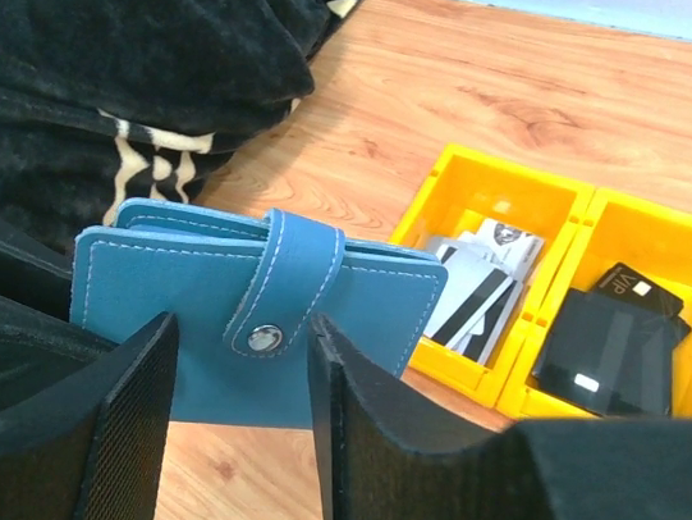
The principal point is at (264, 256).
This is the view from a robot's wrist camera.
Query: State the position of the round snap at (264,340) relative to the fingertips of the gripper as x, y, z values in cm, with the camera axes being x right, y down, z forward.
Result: (0.6, 0.4, 0.6)
